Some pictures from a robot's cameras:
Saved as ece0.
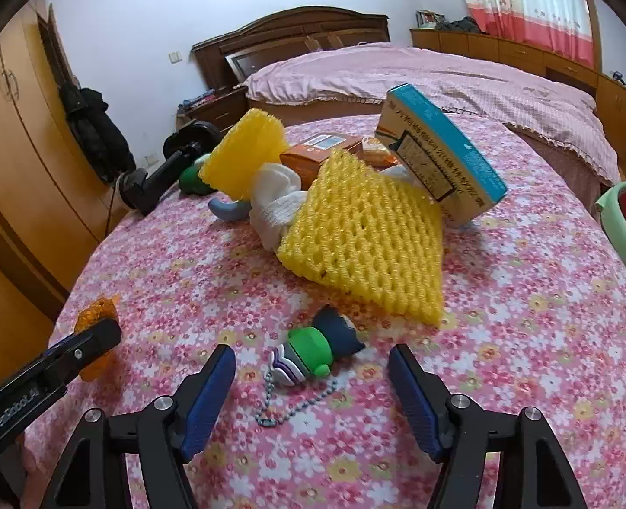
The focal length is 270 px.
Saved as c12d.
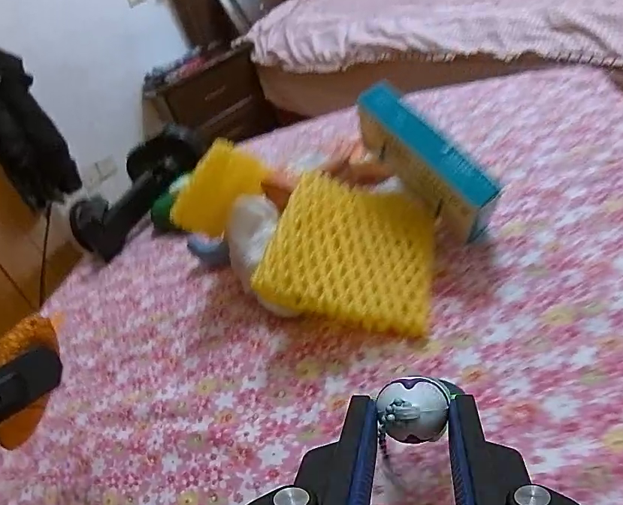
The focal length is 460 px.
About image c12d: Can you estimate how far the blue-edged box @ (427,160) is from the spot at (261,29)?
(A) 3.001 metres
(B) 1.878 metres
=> B
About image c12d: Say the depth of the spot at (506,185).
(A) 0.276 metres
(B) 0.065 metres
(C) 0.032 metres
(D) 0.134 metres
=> A
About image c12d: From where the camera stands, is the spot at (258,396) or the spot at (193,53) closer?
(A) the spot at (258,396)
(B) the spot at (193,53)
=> A
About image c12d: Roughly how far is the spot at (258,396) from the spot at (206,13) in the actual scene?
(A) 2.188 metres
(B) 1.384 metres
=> A
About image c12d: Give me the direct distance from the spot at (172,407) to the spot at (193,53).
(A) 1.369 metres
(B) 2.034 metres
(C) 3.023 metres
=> B
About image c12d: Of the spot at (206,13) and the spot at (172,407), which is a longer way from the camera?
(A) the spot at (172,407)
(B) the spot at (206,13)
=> B
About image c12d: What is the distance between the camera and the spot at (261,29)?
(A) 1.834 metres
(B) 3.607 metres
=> A
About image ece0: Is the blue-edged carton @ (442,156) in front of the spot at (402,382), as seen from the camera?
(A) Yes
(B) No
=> B
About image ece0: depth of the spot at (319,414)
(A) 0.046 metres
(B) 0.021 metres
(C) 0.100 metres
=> C
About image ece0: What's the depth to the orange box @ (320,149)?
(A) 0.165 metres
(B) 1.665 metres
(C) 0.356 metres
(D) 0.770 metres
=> A
